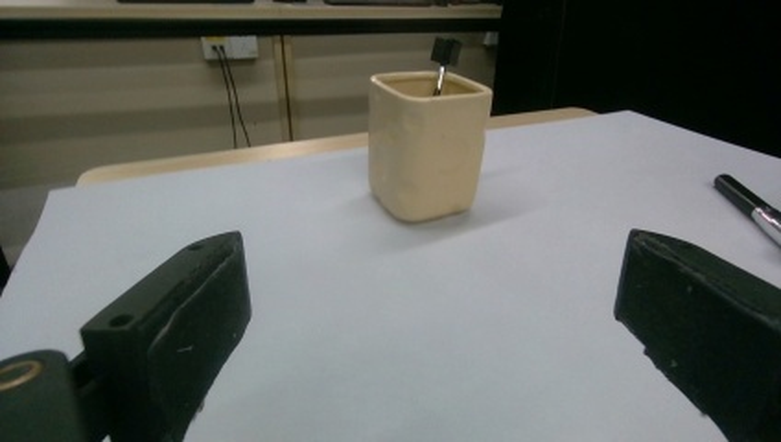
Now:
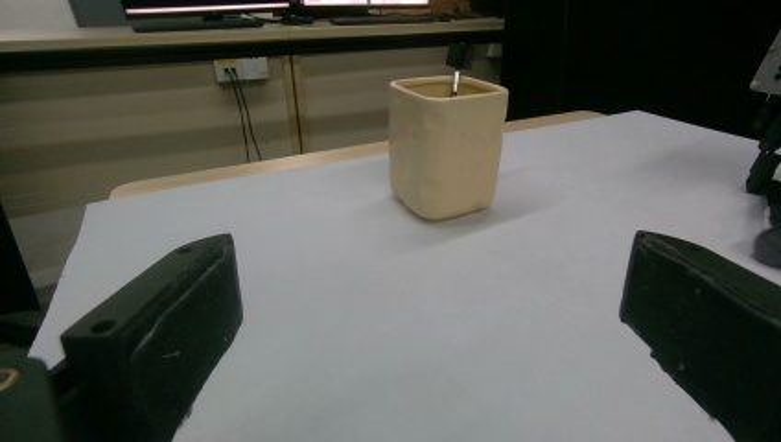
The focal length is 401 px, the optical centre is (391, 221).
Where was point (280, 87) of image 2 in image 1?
[270, 67]
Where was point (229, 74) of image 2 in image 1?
[217, 52]
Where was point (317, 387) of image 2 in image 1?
[273, 402]
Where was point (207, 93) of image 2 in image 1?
[194, 70]
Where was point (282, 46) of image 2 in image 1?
[272, 26]
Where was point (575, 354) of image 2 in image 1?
[542, 373]
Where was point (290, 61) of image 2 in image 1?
[281, 41]
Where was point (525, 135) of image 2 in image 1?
[513, 132]
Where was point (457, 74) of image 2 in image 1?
[442, 70]
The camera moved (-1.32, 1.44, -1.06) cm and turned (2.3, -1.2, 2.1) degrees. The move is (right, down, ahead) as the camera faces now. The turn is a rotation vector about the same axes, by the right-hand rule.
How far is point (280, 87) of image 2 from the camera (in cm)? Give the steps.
Match in image 1: (270, 67)
Lens distortion: small
Corrected for the turn = (270, 67) rotated by (-2.3, 1.2, -2.1) degrees = (276, 90)
Parallax in x = 276 - 280 = -4 px, too small to triangulate
Depth ≈ 145.2 cm
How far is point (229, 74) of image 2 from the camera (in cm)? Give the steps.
Match in image 1: (217, 52)
Lens distortion: small
Corrected for the turn = (217, 52) rotated by (-2.3, 1.2, -2.1) degrees = (224, 78)
Parallax in x = 224 - 229 = -5 px, too small to triangulate
Depth ≈ 132.7 cm
